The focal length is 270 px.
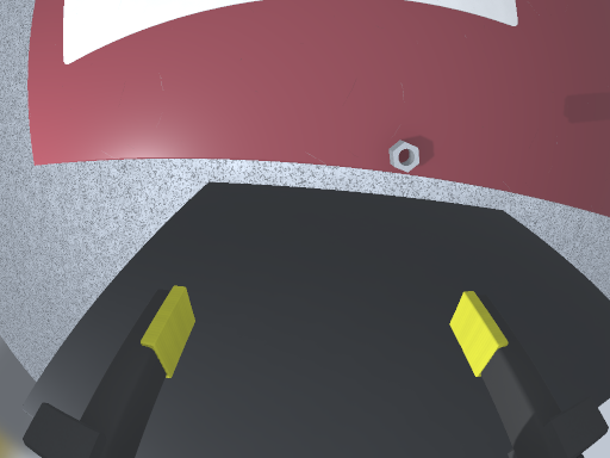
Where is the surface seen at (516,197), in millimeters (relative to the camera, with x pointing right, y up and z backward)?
(1113, 166, -1124)

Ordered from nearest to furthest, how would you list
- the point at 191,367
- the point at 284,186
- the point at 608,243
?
the point at 191,367 < the point at 284,186 < the point at 608,243

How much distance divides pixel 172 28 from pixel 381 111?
0.218 m

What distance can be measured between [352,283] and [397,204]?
1.918ft

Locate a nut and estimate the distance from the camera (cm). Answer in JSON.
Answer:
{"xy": [409, 161], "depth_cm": 24.3}

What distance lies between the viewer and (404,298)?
0.520 m

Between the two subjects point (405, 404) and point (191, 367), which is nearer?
point (405, 404)

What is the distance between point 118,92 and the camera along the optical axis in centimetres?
21.2

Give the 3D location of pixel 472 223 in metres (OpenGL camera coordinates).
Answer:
(0.661, 0.021, -0.934)

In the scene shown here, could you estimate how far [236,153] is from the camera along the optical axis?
0.246m

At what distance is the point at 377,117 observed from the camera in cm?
23.1

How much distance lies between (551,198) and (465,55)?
22.8 cm

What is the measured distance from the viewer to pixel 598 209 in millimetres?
265

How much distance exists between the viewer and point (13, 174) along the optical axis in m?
1.029

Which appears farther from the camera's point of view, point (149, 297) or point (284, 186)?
point (284, 186)

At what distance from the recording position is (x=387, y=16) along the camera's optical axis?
18.6 cm

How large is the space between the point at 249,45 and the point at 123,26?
0.475 ft

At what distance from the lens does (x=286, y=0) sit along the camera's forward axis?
0.596 feet
